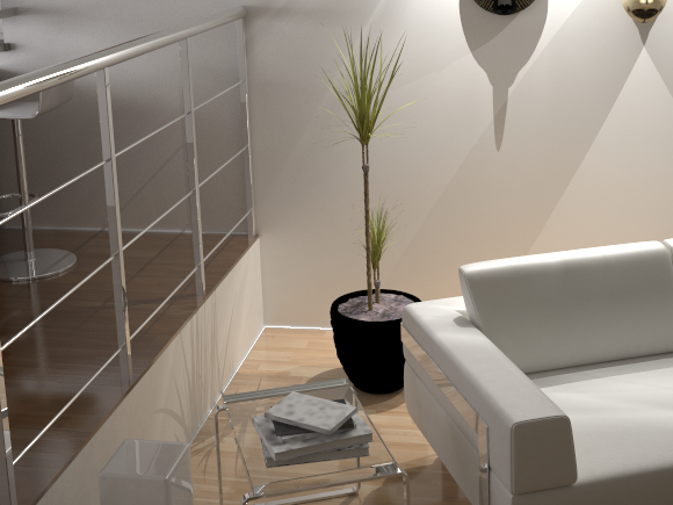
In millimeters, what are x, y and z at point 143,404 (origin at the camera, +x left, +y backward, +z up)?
(623, -3350, -482)

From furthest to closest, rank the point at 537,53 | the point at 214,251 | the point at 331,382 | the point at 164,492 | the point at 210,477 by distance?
the point at 214,251, the point at 537,53, the point at 210,477, the point at 331,382, the point at 164,492

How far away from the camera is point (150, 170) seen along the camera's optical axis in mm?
4698

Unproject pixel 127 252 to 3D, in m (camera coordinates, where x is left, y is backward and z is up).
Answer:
(0.93, -4.51, 0.00)

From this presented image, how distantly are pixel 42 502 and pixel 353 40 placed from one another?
2406 millimetres

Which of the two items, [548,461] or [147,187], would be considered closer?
[548,461]

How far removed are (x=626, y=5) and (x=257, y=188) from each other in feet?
5.86

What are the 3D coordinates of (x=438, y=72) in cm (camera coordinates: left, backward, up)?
(-44, -431, 77)

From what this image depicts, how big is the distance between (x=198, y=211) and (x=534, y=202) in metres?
1.48

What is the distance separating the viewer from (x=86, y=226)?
4850 mm

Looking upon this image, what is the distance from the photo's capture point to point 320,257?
15.4 feet

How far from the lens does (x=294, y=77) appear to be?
4429 mm

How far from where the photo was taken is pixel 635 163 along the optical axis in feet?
14.1

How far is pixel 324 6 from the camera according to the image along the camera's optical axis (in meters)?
4.30

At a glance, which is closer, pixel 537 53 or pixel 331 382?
pixel 331 382

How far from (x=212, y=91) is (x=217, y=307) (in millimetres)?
1026

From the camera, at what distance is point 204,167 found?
15.2ft

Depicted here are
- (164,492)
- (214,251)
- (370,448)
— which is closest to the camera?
(164,492)

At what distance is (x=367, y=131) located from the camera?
387cm

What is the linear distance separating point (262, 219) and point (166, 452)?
2001mm

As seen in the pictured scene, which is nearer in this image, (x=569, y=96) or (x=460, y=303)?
(x=460, y=303)

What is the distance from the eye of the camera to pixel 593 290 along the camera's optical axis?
3376mm

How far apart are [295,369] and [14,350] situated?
1271mm
